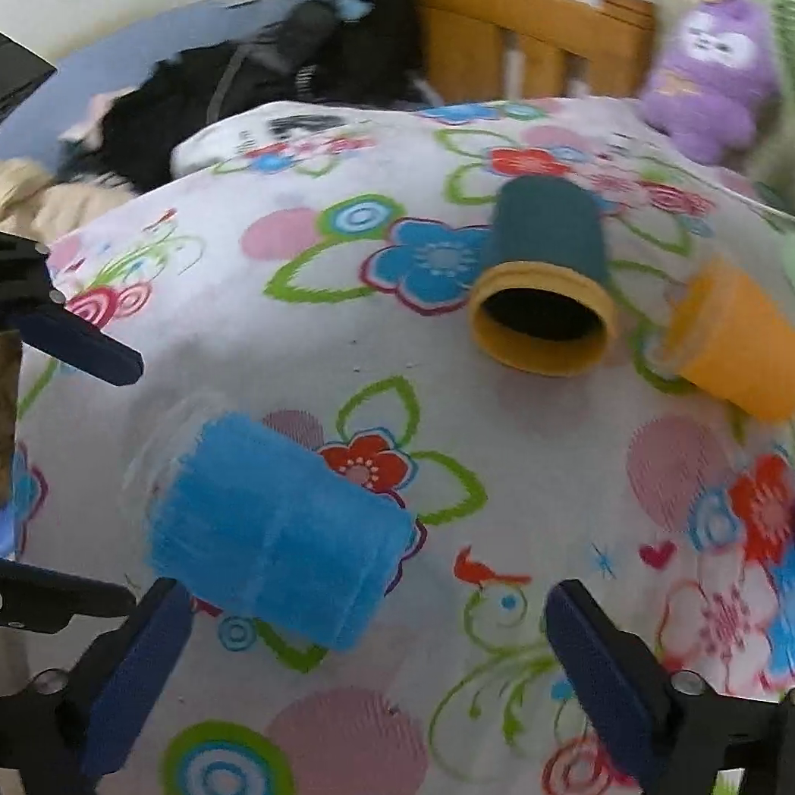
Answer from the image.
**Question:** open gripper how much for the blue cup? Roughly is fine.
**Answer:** about 7 centimeters

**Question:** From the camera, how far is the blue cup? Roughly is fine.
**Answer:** about 13 centimeters

